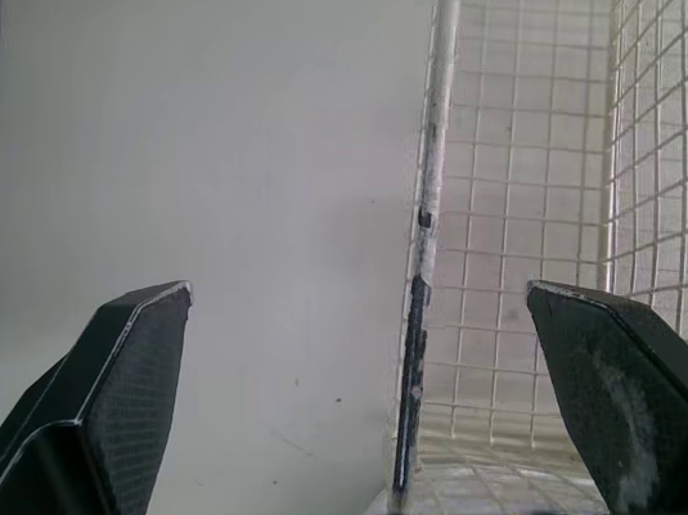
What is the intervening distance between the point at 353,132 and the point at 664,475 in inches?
6.53

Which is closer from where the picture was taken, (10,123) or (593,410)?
(593,410)

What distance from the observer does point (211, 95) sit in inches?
8.24

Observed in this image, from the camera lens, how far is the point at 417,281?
8.9cm

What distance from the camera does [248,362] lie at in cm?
19.7

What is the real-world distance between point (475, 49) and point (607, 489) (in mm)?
179

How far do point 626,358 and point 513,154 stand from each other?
0.473 feet

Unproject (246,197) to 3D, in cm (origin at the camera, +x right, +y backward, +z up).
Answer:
(-4.0, -20.5, 2.5)

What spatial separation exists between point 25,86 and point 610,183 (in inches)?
9.70

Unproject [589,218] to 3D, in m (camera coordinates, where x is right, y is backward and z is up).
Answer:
(0.095, -0.198, 0.015)

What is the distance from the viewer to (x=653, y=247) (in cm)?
19.5

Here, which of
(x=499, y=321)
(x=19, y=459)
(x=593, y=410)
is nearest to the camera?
(x=19, y=459)

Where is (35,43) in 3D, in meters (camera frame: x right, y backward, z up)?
(-0.135, -0.215, 0.094)

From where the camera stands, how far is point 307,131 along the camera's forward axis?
20.6cm

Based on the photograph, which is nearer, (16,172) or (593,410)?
(593,410)

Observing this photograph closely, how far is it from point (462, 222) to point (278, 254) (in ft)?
0.24

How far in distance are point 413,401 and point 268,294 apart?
0.427 ft

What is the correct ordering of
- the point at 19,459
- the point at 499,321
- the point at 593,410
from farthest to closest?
the point at 499,321 → the point at 593,410 → the point at 19,459

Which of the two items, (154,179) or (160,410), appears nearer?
(160,410)

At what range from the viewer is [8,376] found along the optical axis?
0.20m

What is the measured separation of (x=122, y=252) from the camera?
0.20 meters

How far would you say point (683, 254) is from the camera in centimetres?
19.2

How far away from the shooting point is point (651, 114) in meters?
0.20
